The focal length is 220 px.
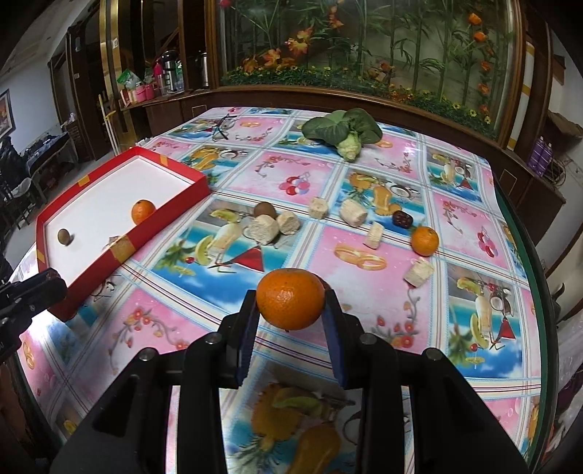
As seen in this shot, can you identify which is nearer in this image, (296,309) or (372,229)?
(296,309)

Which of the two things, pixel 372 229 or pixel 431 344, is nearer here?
pixel 431 344

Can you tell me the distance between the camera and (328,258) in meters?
0.205

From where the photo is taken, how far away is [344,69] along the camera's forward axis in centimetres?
90.8

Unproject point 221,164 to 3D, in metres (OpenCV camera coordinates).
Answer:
(-0.107, -0.121, 0.333)

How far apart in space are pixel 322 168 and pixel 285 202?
0.333 feet

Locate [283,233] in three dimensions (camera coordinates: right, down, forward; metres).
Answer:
(-0.006, -0.007, 0.225)

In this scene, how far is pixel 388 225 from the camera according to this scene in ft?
0.777

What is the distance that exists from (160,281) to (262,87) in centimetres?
123.5

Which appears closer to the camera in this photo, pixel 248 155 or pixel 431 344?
pixel 431 344

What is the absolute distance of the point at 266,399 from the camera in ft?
0.400

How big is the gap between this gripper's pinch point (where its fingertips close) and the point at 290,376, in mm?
57

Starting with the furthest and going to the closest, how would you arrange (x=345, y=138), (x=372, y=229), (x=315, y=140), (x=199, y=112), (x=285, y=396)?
(x=199, y=112) → (x=315, y=140) → (x=345, y=138) → (x=372, y=229) → (x=285, y=396)

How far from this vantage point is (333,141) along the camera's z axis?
1.108 feet

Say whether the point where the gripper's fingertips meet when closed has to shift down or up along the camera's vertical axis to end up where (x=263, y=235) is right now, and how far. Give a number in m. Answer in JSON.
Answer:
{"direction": "up", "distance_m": 0.041}

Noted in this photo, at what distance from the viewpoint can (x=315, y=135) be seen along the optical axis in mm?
372

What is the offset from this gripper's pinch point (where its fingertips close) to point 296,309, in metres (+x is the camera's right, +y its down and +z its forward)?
(0.002, -0.006, -0.033)

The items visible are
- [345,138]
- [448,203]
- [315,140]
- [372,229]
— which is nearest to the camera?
[372,229]

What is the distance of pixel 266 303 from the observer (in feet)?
0.330

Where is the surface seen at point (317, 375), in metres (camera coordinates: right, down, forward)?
(0.020, 0.093, 0.134)

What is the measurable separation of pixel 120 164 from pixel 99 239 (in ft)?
0.698

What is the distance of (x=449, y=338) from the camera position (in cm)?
14.3

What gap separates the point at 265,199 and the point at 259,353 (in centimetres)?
17.7

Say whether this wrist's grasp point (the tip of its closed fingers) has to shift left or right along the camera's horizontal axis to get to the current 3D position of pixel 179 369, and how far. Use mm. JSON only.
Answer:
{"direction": "left", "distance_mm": 40}

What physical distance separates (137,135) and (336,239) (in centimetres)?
217.7

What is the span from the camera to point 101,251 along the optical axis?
0.198 m

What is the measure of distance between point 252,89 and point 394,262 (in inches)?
49.79
